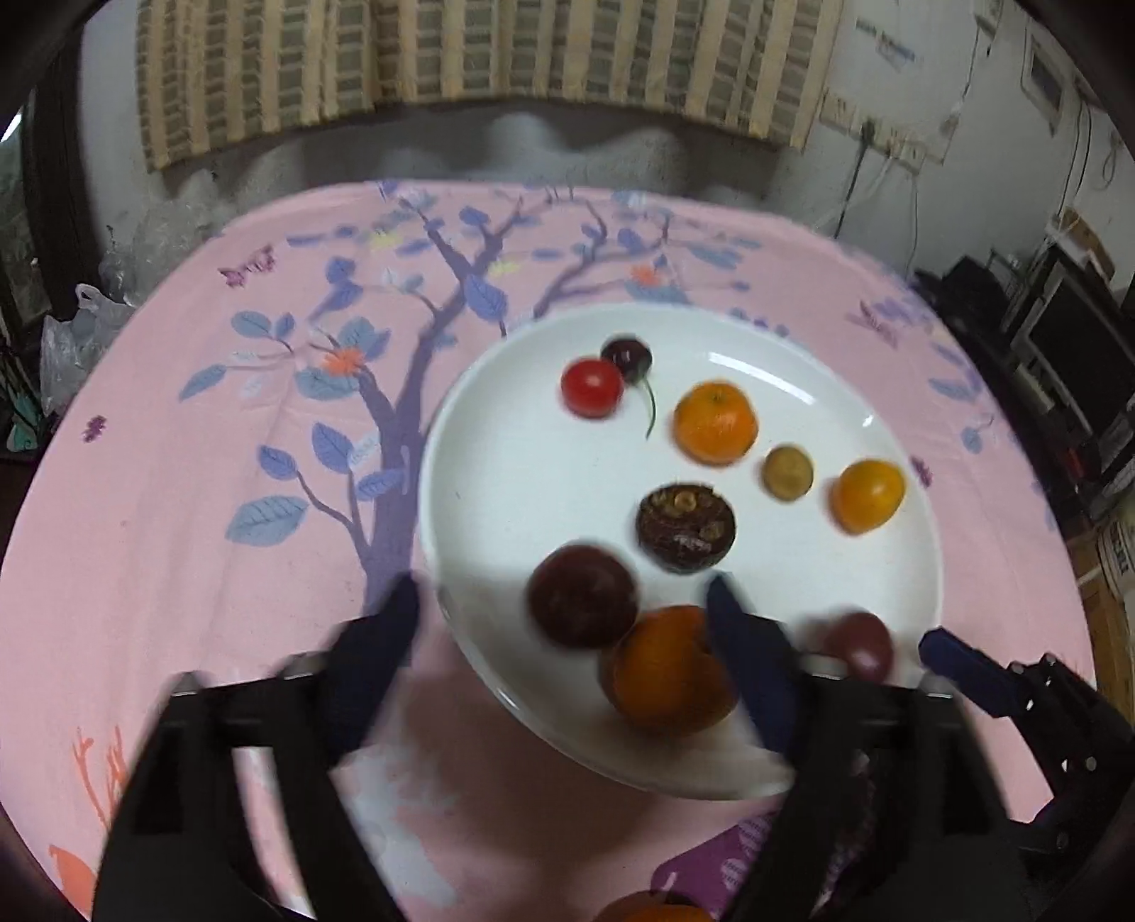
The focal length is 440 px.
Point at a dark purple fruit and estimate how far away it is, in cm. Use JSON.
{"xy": [582, 596], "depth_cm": 13.0}
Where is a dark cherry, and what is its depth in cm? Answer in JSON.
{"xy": [626, 359], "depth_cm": 22.4}
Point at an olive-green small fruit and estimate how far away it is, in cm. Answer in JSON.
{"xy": [788, 472], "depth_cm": 19.1}
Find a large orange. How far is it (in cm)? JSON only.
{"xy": [671, 671], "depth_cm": 11.8}
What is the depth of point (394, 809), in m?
0.112
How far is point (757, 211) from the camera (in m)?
0.799
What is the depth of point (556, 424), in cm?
21.7
